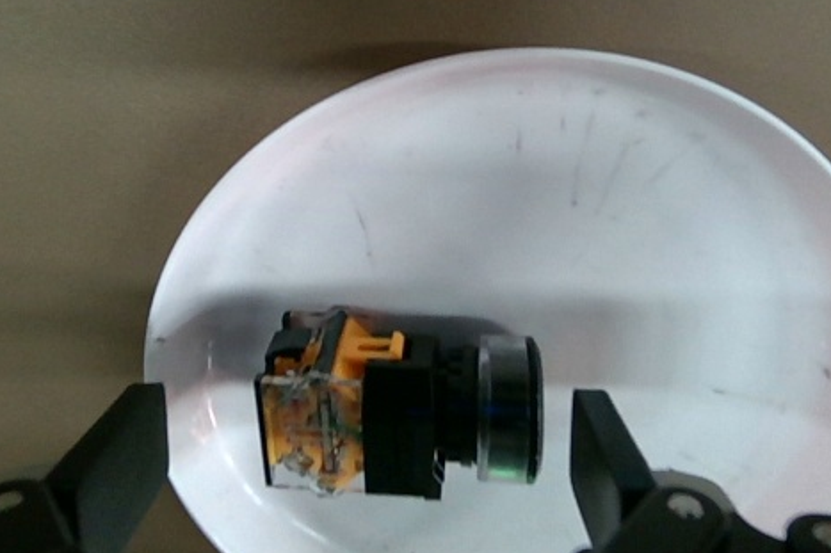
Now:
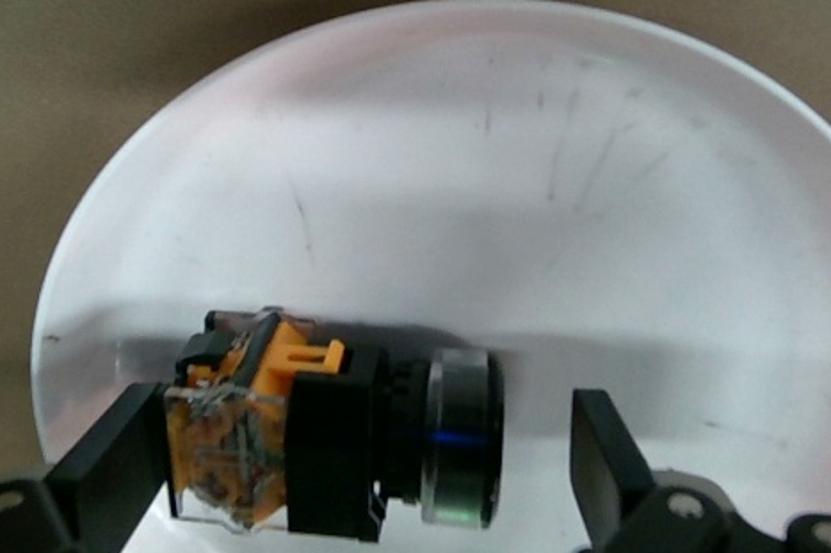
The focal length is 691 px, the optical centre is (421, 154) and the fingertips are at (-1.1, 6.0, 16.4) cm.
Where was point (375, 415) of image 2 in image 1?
[436, 393]
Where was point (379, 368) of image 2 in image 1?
[435, 354]
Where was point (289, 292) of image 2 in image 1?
[353, 291]
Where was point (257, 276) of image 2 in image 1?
[325, 279]
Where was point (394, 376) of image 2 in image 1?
[448, 360]
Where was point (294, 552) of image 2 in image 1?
[367, 510]
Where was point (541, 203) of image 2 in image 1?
[566, 209]
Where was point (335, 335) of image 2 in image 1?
[395, 326]
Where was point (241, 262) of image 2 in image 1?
[311, 268]
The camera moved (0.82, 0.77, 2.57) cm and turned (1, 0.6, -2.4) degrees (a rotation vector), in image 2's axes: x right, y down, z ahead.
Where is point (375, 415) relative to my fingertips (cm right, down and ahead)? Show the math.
Match in image 1: (436, 393)
Lens distortion: small
With the camera's turn undone = (436, 393) rotated by (-1, -0.6, 2.4) degrees = (418, 407)
Shift in x = 418 - 375 = 43 px
Pixels from centre = 418 - 421 = -3 px
Depth = (focal length * move right - pixels from centre * move ahead) / shift = (691 * 0.82 - (-3) * 2.57) / 43 = (566.62 - (-7.71)) / 43 = 574.33 / 43 = 13.4 cm
Right of the camera = (x - centre x) * depth / focal length = (375 - 421) * 13.4 / 691 = -0.9 cm
Down from the camera = (y - centre y) * depth / focal length = (415 - 154) * 13.4 / 691 = 5.1 cm
Offset = (right, down, depth) - fingertips = (-0.9, 5.1, 13.4) - (-1.1, 6.0, 16.4) = (0.2, -0.9, -3.0) cm
Between the fingers? maybe
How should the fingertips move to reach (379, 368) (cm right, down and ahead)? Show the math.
Match in image 1: (435, 354)
Lens distortion: small
With the camera's turn undone = (435, 354) rotated by (-1, -0.6, 2.4) degrees = (419, 367)
Shift in x = 419 - 379 = 40 px
Pixels from centre = 419 - 421 = -2 px
Depth = (focal length * move right - pixels from centre * move ahead) / shift = (691 * 0.82 - (-2) * 2.57) / 40 = (566.62 - (-5.14)) / 40 = 571.76 / 40 = 14.3 cm
Right of the camera = (x - centre x) * depth / focal length = (379 - 421) * 14.3 / 691 = -0.9 cm
Down from the camera = (y - centre y) * depth / focal length = (368 - 154) * 14.3 / 691 = 4.4 cm
Offset = (right, down, depth) - fingertips = (-0.9, 4.4, 14.3) - (-1.1, 6.0, 16.4) = (0.2, -1.6, -2.1) cm
Between the fingers? maybe
